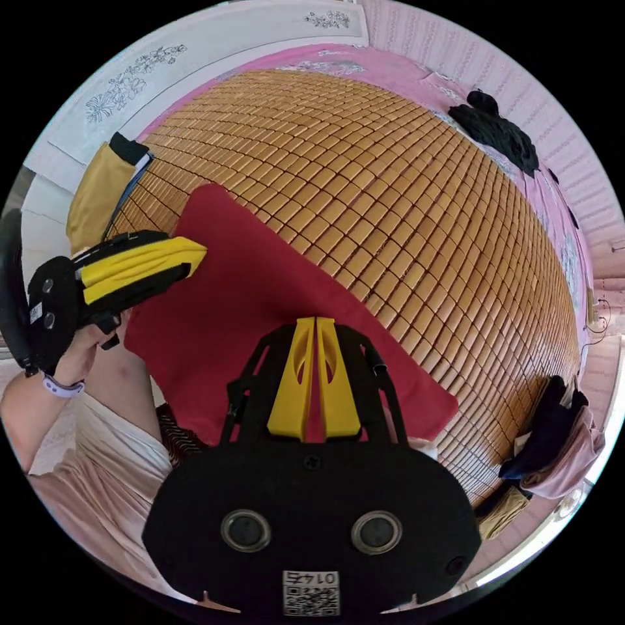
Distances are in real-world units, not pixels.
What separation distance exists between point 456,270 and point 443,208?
0.110m

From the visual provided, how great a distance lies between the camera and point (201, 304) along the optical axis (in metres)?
0.197

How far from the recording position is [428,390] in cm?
17.2

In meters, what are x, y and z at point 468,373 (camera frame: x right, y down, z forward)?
(0.245, 0.086, 0.219)

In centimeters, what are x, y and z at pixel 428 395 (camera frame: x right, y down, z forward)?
(13.0, 8.6, 17.2)

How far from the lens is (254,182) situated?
0.758 ft

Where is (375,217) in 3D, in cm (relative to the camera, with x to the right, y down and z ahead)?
(8.8, -14.3, 22.5)

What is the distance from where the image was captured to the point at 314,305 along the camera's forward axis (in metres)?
0.183

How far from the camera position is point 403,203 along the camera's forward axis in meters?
0.224

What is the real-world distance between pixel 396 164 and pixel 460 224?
0.149 m

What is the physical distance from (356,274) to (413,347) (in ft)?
0.404

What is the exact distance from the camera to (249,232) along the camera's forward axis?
185mm

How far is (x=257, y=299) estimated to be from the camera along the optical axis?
189mm

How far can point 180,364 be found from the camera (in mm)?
205

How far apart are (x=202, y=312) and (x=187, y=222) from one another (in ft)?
0.415

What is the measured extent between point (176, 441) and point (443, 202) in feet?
2.423

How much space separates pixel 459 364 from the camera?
220 millimetres

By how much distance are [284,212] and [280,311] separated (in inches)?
5.72
